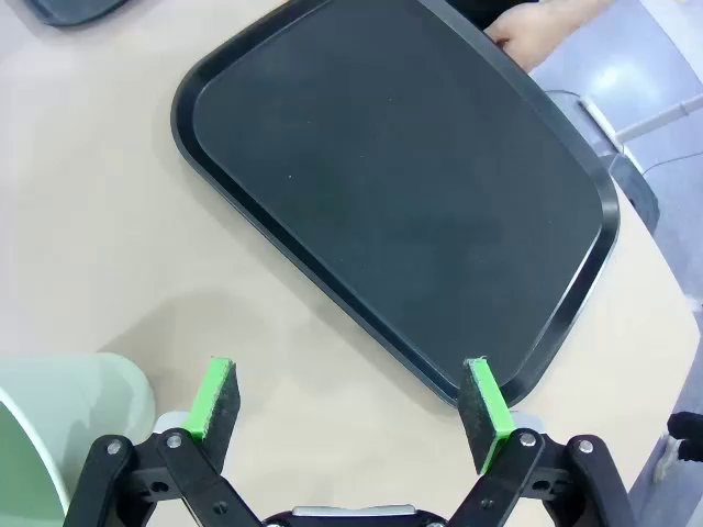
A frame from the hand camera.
What's the range from the camera to point <571, 394>?
=> About 30.9 centimetres.
I'm wondering how far point <643, 512> is from point <175, 325>.
=> About 225.5 centimetres.
Depth to point <611, 118>, please.
=> About 138.2 centimetres.
Depth of point <643, 512> from the viewer?
=> About 133.8 centimetres.
Which sits closer to the camera, point <175, 325> or point <567, 374>, in this frame?
=> Point <175, 325>.
how far away is point <567, 374> from point <571, 394>
=> About 2.1 centimetres.
